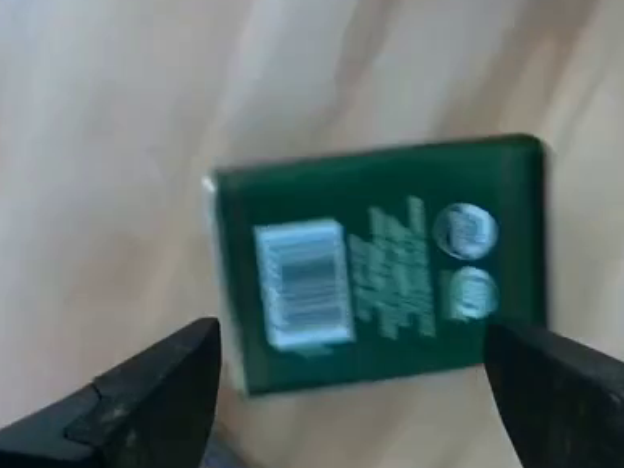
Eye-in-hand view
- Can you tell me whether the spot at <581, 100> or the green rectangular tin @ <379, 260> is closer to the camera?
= green rectangular tin @ <379, 260>
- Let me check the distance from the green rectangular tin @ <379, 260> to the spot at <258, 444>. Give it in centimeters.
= 8.3
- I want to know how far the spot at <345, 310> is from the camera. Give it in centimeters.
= 12.7
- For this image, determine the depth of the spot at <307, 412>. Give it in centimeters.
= 16.8
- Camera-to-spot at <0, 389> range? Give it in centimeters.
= 15.5
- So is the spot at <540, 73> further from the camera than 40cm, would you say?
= No.
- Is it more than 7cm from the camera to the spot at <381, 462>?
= Yes.
